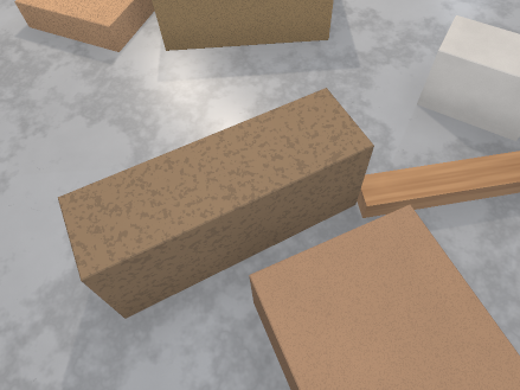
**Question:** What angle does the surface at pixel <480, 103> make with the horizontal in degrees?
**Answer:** around 90 deg

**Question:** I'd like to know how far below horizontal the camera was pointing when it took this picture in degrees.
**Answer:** around 60 deg

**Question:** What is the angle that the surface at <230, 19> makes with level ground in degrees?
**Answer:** around 90 deg

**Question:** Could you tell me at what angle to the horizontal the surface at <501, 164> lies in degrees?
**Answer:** around 0 deg

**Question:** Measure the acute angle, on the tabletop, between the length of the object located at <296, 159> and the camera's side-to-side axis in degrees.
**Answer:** around 27 deg

